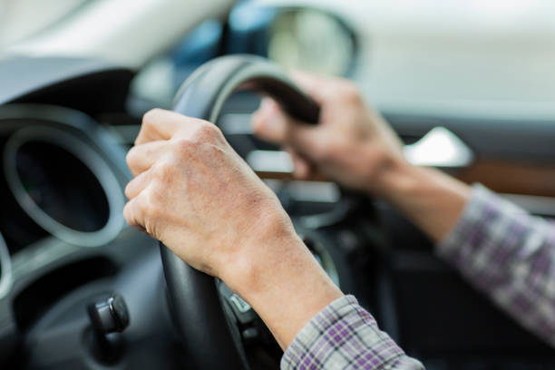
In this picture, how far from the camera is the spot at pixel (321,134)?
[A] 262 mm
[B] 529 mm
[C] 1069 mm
[C]

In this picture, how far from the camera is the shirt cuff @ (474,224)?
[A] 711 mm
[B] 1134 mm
[B]

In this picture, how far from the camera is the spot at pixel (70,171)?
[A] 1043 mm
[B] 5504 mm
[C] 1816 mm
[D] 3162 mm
[A]

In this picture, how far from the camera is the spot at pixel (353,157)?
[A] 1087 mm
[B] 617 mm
[A]

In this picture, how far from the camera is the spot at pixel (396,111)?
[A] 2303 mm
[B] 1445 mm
[B]

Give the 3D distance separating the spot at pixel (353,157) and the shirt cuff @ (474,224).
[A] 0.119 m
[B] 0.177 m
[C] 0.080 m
[B]

